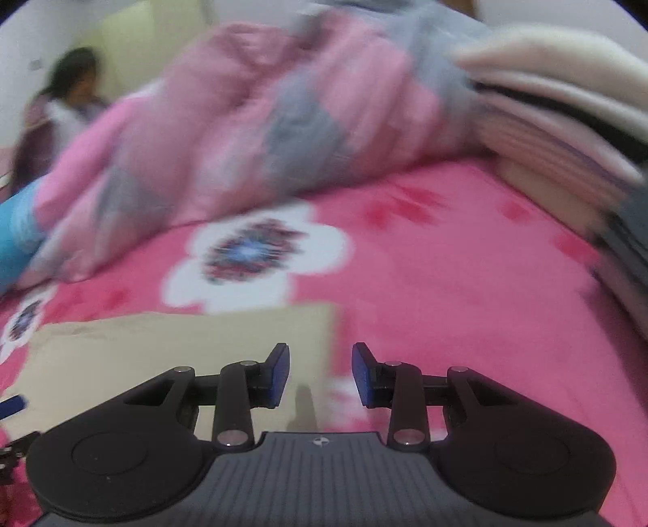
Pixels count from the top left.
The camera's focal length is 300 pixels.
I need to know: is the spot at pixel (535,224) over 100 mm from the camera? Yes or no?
Yes.
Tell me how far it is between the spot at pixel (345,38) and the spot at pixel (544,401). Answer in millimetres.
532 mm.
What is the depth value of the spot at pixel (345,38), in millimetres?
377 mm.
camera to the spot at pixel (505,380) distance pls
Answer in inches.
6.3 in.
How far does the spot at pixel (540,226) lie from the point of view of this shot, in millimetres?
274 mm.
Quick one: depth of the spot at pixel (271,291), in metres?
0.294 m.
